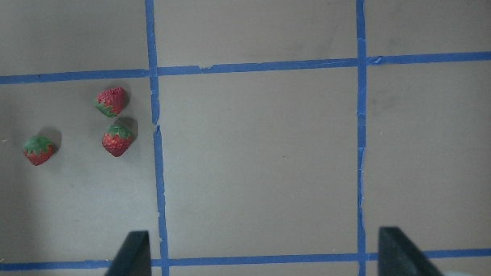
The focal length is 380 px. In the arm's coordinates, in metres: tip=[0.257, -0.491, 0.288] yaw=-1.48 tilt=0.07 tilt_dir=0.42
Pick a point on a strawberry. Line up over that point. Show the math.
Strawberry: at (111, 101)
Spot straight below the gripper: (252, 142)
Offset right in the picture ≈ -0.157 m
Offset up in the picture ≈ 0.054 m
Picture right, in the arm's axes = (cos(yaw), sin(yaw)) = (cos(-1.48), sin(-1.48)) = (0.091, -0.996)
Picture up, in the arm's axes = (-sin(yaw), cos(yaw)) = (0.996, 0.091)
Move = offset right × picture right + offset up × picture up = -0.157 × (0.091, -0.996) + 0.054 × (0.996, 0.091) = (0.039, 0.161) m
Goal = tip + move = (0.257, -0.491) + (0.039, 0.161) = (0.296, -0.330) m
Length of the move = √(0.039² + 0.161²) = 0.166 m
Already lined up (within 0.02 m)? 0.166 ≥ 0.02, so no
